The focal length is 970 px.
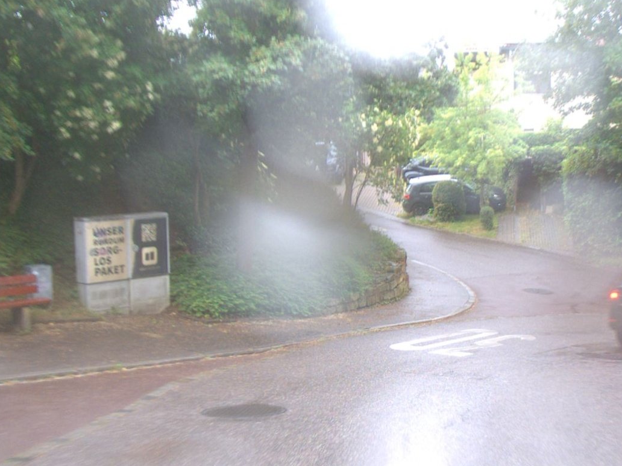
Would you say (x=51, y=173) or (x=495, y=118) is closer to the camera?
(x=51, y=173)

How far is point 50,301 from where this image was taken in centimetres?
1505

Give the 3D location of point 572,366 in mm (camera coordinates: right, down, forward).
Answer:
(3706, 1812, 13523)

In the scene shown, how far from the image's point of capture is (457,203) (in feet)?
123

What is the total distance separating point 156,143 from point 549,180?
830 inches

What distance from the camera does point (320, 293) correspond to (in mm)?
18981

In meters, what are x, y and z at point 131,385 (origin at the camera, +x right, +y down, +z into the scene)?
(-1.98, 1.61, 11.04)

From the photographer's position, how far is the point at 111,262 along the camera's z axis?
51.7 ft

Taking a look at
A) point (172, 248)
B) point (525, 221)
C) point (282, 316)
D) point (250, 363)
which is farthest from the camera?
point (525, 221)

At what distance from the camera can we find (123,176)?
2016 cm

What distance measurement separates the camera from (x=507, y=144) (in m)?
37.3

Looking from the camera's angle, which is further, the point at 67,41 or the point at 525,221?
the point at 525,221

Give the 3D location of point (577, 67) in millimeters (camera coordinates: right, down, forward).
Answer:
(8512, -5100, 30631)

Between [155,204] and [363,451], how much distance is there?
525 inches

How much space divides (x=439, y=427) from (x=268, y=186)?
12.6 metres

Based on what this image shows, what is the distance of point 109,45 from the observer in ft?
48.4

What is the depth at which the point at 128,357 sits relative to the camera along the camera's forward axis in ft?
42.2

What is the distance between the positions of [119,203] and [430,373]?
30.5ft

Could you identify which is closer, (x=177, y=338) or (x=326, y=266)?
(x=177, y=338)

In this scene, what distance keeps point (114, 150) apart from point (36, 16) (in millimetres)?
3522

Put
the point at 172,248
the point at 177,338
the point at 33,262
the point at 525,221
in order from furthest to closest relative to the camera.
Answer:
the point at 525,221, the point at 172,248, the point at 33,262, the point at 177,338

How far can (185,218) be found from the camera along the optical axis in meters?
20.2

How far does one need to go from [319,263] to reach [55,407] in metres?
10.8
